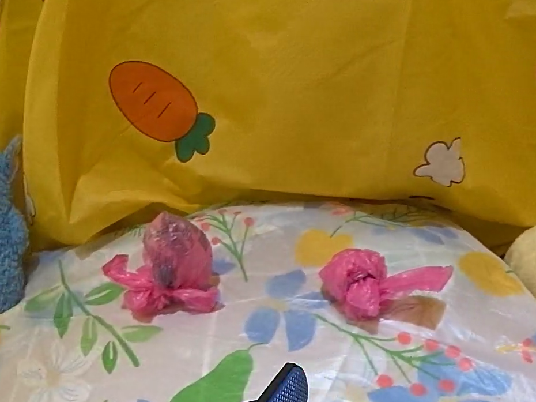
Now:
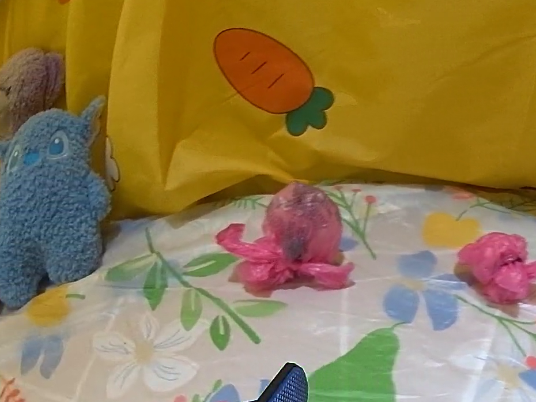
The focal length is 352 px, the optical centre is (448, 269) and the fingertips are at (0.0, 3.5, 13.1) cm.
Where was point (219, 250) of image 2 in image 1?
[114, 279]
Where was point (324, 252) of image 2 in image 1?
[193, 278]
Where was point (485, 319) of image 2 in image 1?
[341, 337]
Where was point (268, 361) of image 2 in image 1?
[144, 383]
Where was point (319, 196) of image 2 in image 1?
[181, 225]
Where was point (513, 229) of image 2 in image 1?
[380, 242]
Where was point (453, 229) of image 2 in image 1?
[325, 246]
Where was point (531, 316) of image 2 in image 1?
[389, 333]
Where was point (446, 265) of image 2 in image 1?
[314, 283]
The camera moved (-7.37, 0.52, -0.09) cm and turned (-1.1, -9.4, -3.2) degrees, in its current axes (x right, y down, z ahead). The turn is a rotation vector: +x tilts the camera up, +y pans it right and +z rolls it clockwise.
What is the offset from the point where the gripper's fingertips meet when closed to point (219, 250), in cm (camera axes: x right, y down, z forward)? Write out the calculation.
Same point in image 1: (114, 279)
Lens distortion: too large to triangulate
Estimated depth ~ 28.1 cm
Right of the camera ~ -21.6 cm
Down from the camera ~ -1.8 cm
From the fingertips = (right, down, depth) - fingertips = (-21.6, -1.8, 28.1) - (0.0, 3.5, 13.1) = (-21.6, -5.3, 15.0) cm
If I closed now, would that point be between the fingertips? no
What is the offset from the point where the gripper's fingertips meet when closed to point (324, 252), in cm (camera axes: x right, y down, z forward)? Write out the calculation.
Same point in image 1: (193, 278)
Lens distortion: too large to triangulate
Estimated depth ~ 27.6 cm
Right of the camera ~ -10.1 cm
Down from the camera ~ -1.4 cm
From the fingertips = (right, down, depth) - fingertips = (-10.1, -1.4, 27.6) - (0.0, 3.5, 13.1) = (-10.1, -4.9, 14.5) cm
If I closed now, would that point be between the fingertips? no
